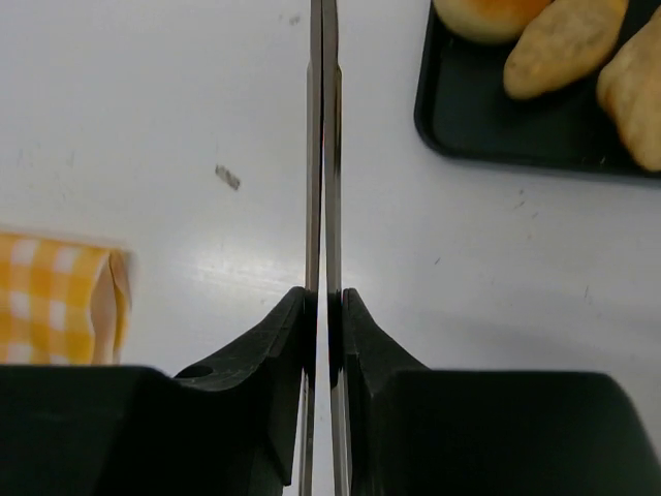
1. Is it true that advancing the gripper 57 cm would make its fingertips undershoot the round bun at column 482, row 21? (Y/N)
N
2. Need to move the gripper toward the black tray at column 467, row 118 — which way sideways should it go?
right
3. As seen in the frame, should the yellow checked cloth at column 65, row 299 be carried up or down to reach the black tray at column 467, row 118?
up
